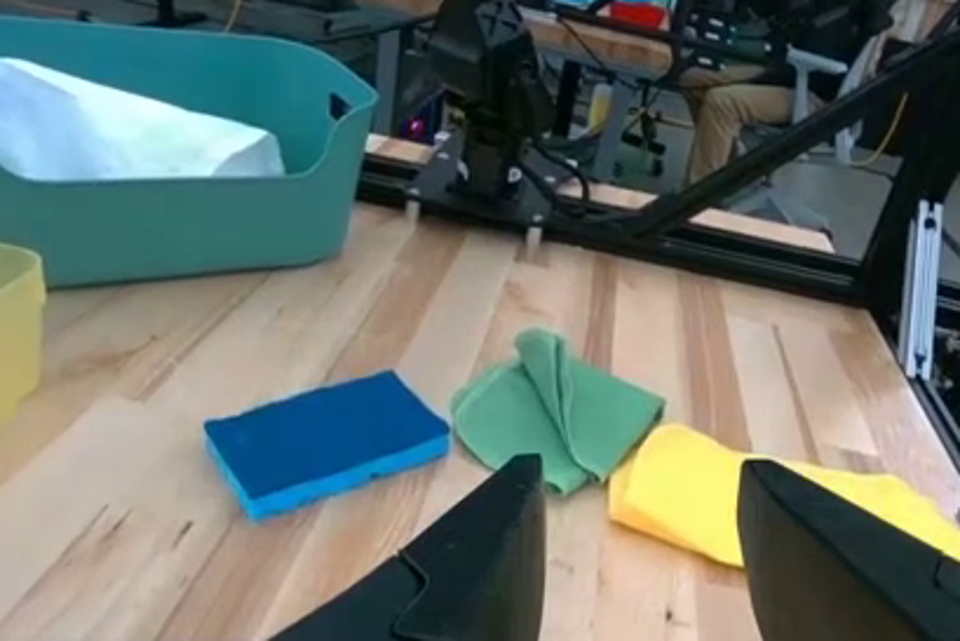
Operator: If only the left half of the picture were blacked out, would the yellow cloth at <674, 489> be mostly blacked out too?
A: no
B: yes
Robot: A
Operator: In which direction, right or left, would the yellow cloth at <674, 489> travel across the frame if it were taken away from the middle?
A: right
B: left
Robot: A
